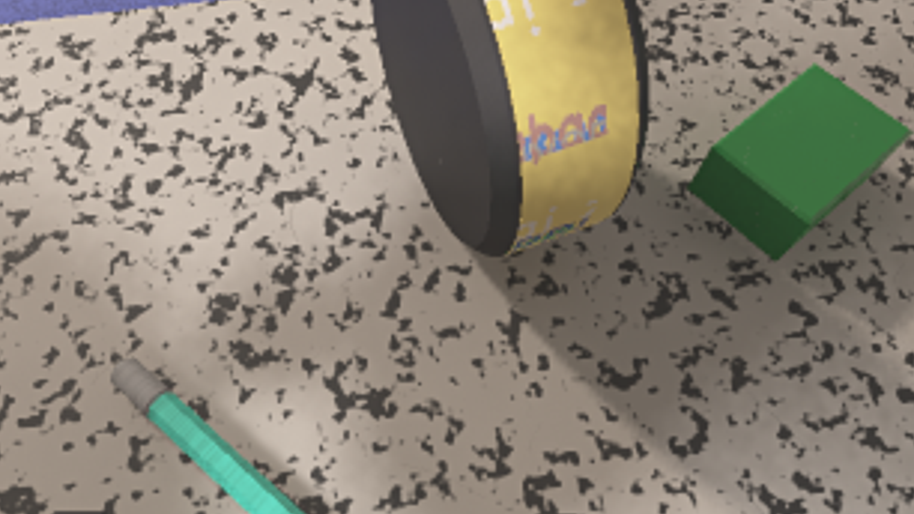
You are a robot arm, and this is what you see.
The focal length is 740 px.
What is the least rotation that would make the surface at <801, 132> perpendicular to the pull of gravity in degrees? 0 degrees
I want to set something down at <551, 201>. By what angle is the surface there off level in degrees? 82 degrees
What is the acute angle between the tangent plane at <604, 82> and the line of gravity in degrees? 41 degrees
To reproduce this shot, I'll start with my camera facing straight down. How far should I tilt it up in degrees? 28 degrees
